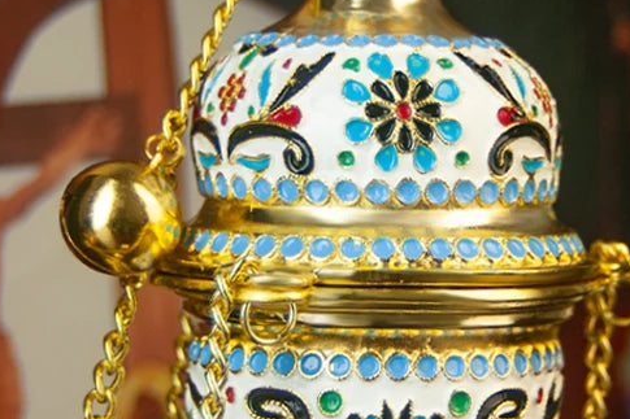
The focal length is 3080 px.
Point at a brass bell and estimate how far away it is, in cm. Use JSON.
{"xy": [120, 217], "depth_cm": 66.8}
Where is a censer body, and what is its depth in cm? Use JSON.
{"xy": [379, 317], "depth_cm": 65.5}
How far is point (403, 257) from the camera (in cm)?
65.3
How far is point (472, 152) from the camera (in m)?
0.663
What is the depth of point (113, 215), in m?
0.668
